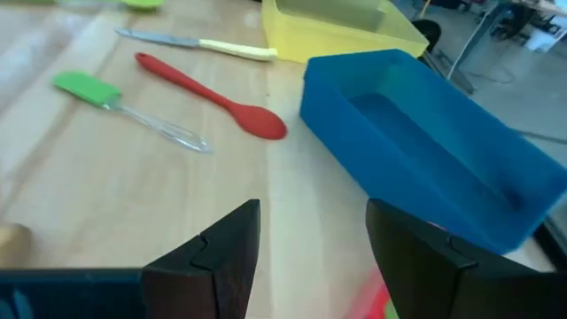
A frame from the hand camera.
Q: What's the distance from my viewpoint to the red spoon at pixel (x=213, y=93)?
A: 332 millimetres
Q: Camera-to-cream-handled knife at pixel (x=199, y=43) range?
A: 394 millimetres
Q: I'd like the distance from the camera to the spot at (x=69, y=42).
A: 335 millimetres
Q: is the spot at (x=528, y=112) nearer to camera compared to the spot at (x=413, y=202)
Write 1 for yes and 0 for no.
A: 0
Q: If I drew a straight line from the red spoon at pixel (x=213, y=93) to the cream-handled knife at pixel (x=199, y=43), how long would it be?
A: 110 millimetres
